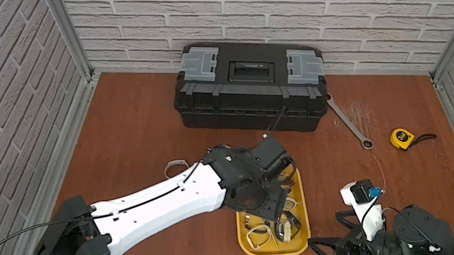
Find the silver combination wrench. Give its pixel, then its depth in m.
(367, 144), 1.054 m
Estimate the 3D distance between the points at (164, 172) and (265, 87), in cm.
35.1
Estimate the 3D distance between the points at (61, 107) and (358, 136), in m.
0.892
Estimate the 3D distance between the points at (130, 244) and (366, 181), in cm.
37.8
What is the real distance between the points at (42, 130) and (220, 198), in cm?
70.5
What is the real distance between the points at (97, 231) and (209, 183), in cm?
16.0
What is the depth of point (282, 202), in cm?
72.9
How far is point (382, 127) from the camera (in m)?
1.098
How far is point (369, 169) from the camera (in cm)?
100.8
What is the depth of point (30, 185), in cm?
96.1
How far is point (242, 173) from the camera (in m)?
0.564
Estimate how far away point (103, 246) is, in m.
0.423
